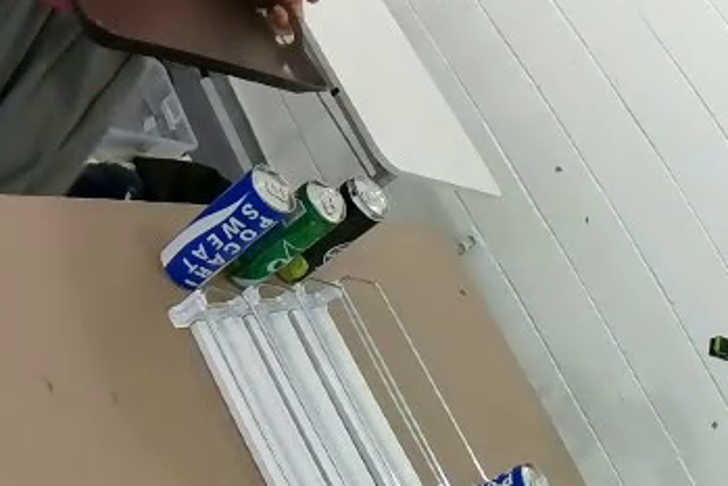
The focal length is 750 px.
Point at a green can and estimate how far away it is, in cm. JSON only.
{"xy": [322, 209], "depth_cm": 69.2}
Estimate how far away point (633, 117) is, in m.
2.075
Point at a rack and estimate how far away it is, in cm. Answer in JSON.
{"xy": [322, 411], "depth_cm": 73.6}
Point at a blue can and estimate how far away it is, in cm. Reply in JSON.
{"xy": [253, 205], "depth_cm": 62.0}
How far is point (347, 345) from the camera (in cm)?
84.9
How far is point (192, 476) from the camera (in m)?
0.564
